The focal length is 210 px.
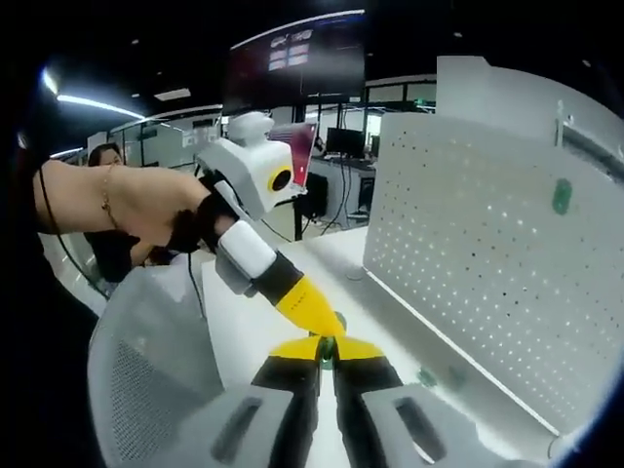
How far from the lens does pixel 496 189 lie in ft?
0.66

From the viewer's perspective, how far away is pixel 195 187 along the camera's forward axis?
0.403 feet

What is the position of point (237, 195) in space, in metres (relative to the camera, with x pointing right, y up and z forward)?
(-0.068, 0.034, 0.150)

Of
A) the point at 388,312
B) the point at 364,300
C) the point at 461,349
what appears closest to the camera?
the point at 461,349

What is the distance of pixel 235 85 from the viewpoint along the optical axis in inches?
23.98

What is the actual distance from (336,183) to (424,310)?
7.807ft

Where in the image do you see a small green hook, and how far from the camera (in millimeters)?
[329,346], 109 millimeters

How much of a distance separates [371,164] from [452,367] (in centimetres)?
267.5

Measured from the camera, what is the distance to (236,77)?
1.937 feet

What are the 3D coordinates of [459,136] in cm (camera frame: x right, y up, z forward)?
(20.1, 15.3, 22.8)

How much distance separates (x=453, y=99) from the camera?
5.993 feet

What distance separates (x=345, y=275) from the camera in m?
0.49

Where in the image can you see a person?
[107, 195]

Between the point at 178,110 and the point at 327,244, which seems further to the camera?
the point at 178,110

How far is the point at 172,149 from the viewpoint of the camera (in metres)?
3.90

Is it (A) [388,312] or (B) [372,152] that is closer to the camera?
(A) [388,312]

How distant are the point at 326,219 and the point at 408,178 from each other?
2.49m

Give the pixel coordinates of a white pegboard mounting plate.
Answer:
(487,263)

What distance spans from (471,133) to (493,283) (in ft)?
0.73

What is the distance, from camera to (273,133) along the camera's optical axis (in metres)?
0.79
